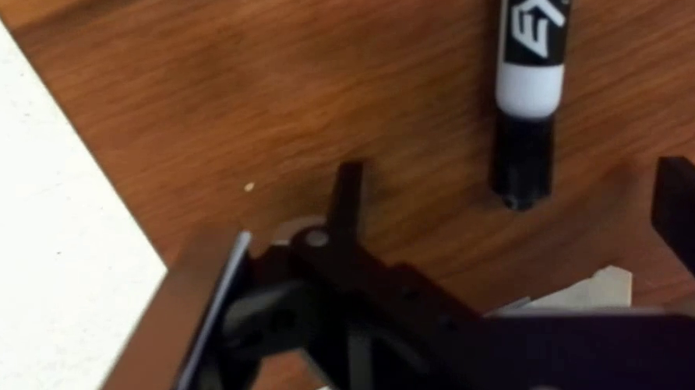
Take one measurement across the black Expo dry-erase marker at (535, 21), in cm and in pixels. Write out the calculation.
Physical size ≈ 1.6 cm
Edge pixels: (500, 19), (567, 24)
Apparent size = √((567 − 500)² + (24 − 19)²) = 67 px
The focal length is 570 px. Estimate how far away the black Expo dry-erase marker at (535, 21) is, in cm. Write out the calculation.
Distance from the camera = focal length × physical size ÷ apparent size = 570 × 1.6 ÷ 67 = 13.6 cm
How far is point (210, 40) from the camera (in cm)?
14.5
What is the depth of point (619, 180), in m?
0.169
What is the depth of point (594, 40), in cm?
15.4
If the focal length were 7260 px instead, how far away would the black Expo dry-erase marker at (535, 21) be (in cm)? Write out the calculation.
Distance from the camera = focal length × physical size ÷ apparent size = 7260 × 1.6 ÷ 67 = 173.4 cm
